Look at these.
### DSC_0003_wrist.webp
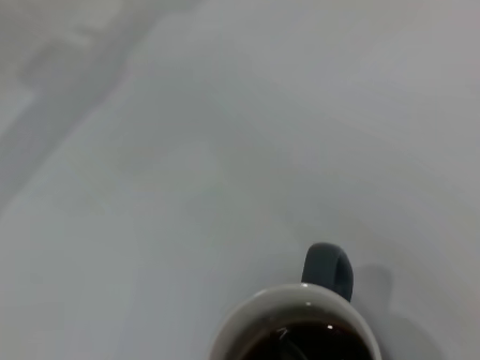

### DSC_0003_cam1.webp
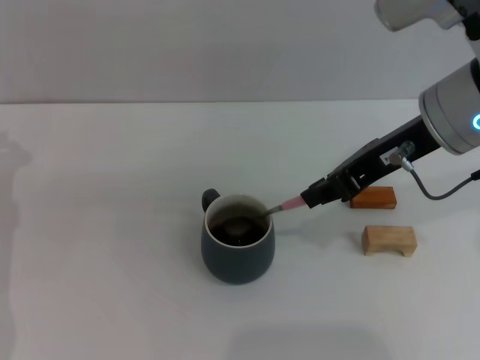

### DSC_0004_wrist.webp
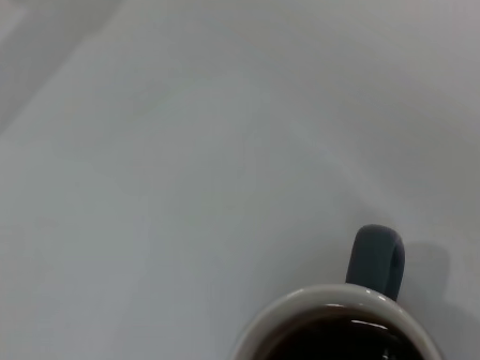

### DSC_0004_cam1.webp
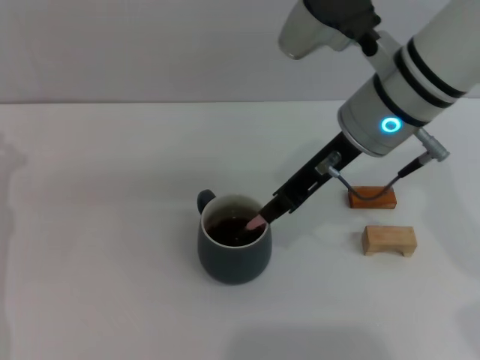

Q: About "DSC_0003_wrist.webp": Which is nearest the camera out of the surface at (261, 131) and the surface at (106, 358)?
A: the surface at (106, 358)
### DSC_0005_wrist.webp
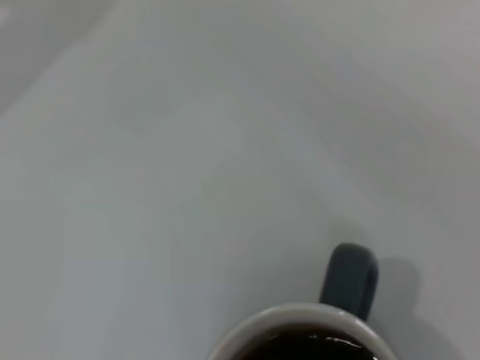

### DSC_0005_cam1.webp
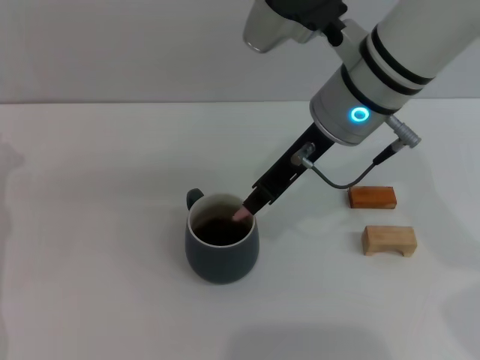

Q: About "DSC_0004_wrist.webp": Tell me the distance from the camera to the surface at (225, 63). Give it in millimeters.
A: about 408 millimeters
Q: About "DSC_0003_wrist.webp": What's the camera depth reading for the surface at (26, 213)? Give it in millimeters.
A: about 474 millimeters
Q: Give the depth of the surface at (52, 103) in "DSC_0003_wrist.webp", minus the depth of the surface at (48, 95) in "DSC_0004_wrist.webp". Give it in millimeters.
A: 96 millimeters
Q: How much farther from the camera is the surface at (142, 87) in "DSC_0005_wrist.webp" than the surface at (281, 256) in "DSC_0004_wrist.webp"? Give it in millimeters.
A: 60 millimeters
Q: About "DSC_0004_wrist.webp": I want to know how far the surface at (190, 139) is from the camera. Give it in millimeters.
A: about 391 millimeters
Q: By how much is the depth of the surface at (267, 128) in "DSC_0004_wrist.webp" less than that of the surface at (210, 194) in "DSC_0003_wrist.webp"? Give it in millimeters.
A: 61 millimeters
